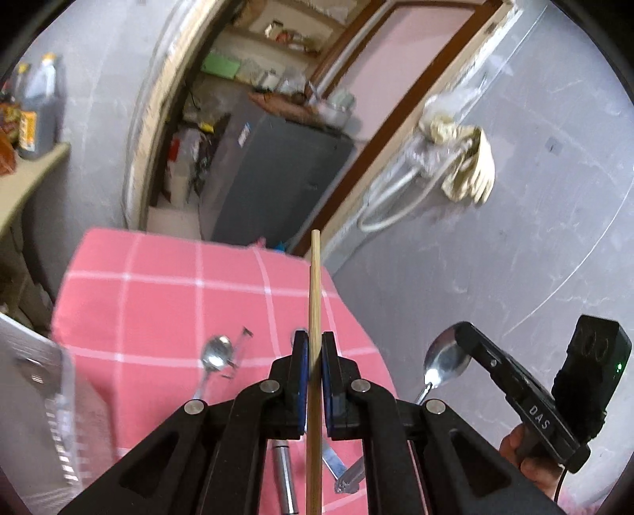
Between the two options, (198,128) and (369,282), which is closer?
(369,282)

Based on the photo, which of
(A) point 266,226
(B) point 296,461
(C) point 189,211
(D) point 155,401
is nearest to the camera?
(D) point 155,401

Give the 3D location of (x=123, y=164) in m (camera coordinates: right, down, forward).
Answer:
(-0.481, -0.282, 0.428)

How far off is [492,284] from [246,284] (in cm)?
62.8

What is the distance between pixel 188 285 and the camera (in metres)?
0.29

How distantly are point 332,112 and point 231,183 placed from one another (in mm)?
602

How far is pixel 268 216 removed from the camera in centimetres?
121.3

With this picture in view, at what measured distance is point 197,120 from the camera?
135.5 cm

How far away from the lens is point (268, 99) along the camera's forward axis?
90.0cm

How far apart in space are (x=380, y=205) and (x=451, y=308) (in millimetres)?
436

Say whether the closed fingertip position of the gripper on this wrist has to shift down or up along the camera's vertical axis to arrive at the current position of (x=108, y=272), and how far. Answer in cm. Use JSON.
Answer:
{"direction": "up", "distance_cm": 3.9}

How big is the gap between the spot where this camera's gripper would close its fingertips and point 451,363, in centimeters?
12.0

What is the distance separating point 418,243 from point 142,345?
0.79 metres

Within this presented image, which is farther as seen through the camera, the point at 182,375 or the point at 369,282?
the point at 369,282

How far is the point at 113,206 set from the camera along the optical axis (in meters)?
0.49

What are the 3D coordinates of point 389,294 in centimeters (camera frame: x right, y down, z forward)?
(27.2, 6.5, 84.7)

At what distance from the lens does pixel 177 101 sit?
86.9 cm

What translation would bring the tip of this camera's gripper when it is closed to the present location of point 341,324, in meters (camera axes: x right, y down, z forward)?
(0.047, 0.046, 0.267)

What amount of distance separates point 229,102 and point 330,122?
2.963ft

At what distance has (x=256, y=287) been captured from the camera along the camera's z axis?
35.0 centimetres

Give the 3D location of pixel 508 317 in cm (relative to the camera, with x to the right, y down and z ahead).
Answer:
(52.6, 11.1, 49.4)

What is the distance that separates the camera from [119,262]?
250 mm

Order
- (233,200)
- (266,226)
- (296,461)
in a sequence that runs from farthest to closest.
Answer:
(266,226) → (233,200) → (296,461)

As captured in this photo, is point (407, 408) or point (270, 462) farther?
point (270, 462)

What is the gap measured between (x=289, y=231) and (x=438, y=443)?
4.437ft

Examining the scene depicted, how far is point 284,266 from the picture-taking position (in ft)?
1.36

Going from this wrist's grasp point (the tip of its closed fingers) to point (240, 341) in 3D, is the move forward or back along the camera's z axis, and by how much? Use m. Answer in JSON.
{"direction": "forward", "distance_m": 0.163}
